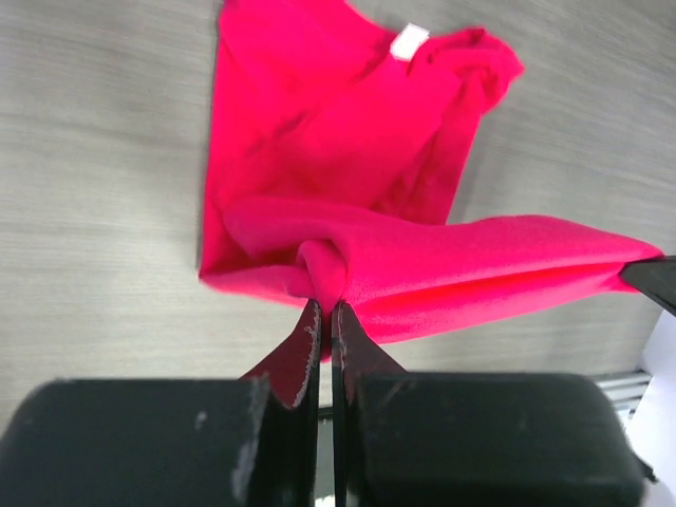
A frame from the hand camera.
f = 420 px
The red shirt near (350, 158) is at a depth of 319mm.
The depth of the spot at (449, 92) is 332mm.
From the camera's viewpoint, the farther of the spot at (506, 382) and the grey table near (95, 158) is the grey table near (95, 158).
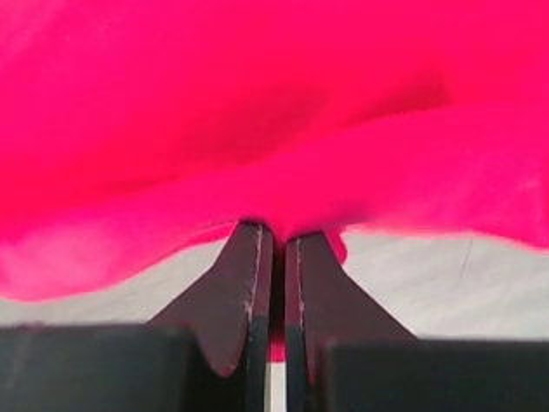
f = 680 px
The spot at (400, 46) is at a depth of 275mm.
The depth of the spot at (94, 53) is 306mm.
